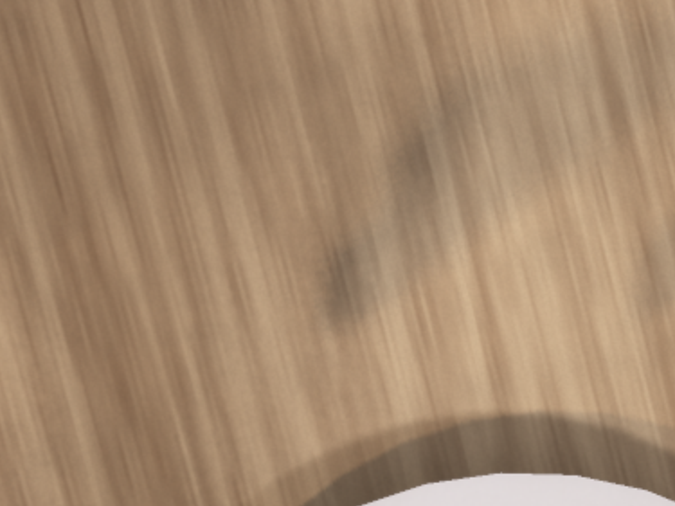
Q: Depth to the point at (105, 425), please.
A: Approximately 7.9 inches.
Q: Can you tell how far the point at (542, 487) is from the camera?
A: Its depth is about 7.9 inches.
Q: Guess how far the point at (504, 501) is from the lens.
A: The depth is 7.8 inches.
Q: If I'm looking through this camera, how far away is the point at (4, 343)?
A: Close to 7.7 inches.
